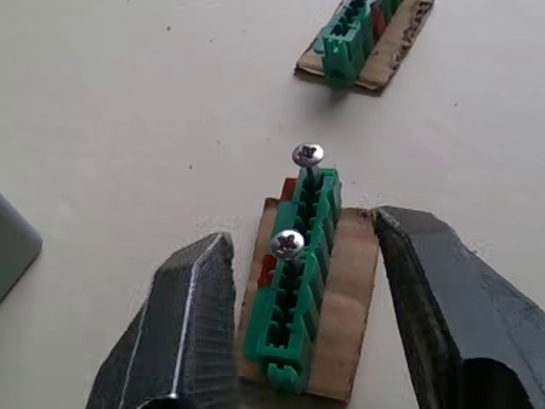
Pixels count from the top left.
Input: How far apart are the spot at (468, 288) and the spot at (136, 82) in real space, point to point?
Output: approx. 13.1 cm
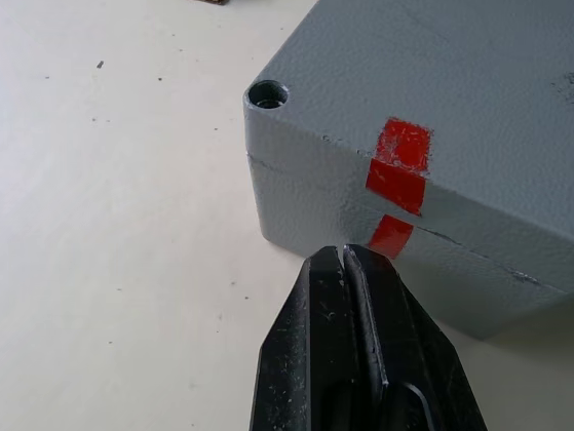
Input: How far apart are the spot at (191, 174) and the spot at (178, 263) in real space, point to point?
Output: approx. 3.3 cm
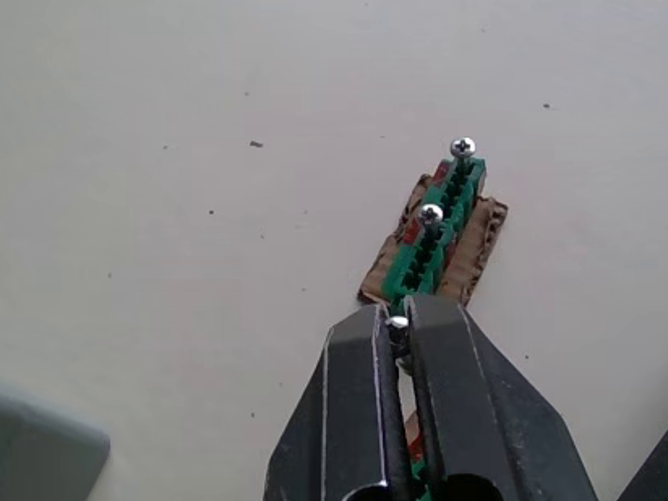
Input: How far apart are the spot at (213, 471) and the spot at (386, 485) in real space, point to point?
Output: approx. 10.7 cm
